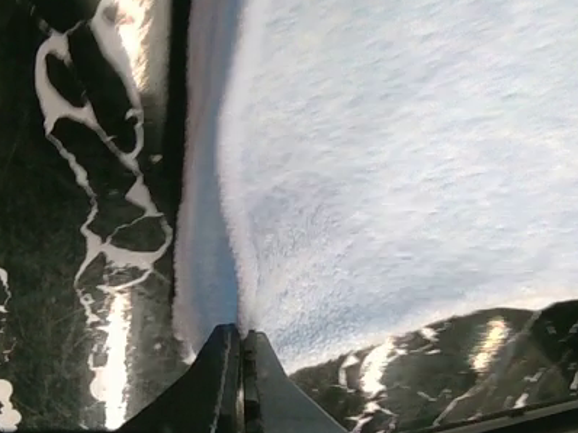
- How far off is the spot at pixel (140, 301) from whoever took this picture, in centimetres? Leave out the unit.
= 17.8
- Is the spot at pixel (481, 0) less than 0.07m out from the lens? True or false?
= False.
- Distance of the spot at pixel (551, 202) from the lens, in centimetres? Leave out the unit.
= 22.4
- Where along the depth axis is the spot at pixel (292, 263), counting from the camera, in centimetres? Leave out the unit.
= 18.9
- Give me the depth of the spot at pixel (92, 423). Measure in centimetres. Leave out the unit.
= 20.0
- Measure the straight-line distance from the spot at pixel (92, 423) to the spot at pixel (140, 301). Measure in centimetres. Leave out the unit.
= 6.0
